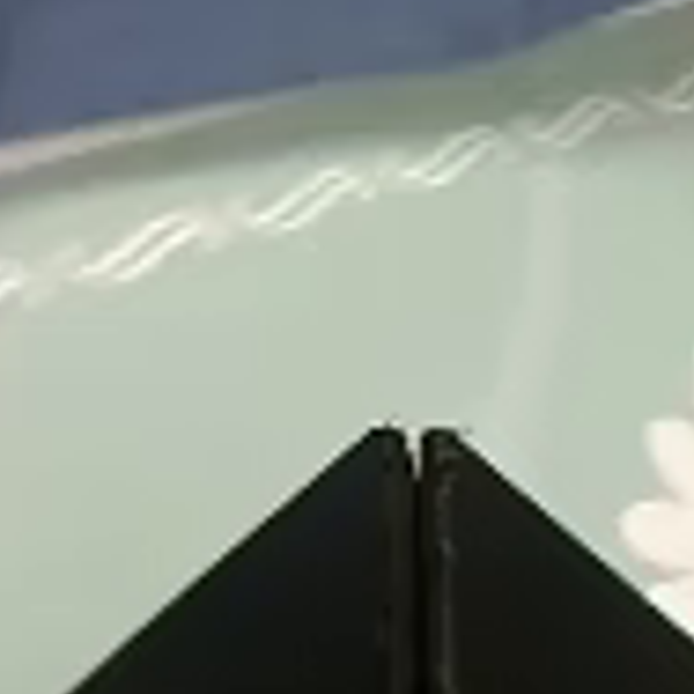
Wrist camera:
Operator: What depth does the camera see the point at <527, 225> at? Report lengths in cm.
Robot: Relative to the camera, the point at <527, 225> sits at a depth of 36.8 cm.
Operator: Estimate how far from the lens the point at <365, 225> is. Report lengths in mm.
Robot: Measured from the camera, the point at <365, 225> is 344 mm away.
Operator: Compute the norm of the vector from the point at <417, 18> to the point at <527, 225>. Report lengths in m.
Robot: In the real scene, the point at <417, 18> and the point at <527, 225> are separated by 0.050 m, point to point.
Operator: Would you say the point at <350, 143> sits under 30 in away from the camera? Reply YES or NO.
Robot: YES.
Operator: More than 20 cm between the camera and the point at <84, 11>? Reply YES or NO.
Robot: YES.
